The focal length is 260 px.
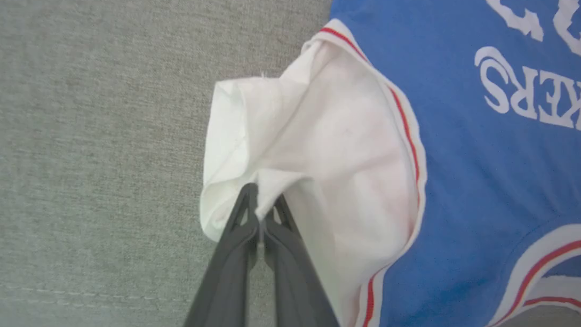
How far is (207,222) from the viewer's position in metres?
0.108

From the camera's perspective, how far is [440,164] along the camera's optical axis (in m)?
0.146

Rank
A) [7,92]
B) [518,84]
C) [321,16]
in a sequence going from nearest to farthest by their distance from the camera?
[7,92]
[321,16]
[518,84]

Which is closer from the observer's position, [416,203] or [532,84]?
[416,203]

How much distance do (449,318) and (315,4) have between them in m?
0.180

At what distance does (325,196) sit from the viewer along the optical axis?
0.121m

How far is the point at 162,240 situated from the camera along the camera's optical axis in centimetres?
11.3

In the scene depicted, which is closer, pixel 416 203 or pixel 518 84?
pixel 416 203

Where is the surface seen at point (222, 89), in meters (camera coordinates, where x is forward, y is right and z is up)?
(0.111, -0.030, 0.032)

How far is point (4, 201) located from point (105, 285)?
0.180 feet

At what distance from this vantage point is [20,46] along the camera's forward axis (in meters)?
0.097

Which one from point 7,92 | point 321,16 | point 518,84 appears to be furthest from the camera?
point 518,84

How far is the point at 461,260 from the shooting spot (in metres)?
0.147

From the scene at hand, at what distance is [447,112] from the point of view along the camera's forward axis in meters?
0.147

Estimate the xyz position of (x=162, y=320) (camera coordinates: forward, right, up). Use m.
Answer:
(0.114, -0.057, -0.070)

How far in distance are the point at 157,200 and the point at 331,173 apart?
7.8 centimetres

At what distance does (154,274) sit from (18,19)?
4.98 inches

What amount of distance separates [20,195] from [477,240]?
0.222m

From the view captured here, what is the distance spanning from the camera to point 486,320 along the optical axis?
0.148 meters

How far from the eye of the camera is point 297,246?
0.242 ft

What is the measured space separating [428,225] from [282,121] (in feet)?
0.314

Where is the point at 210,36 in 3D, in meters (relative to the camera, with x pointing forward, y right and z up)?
(0.118, -0.038, 0.060)

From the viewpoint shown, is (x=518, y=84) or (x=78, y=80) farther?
(x=518, y=84)
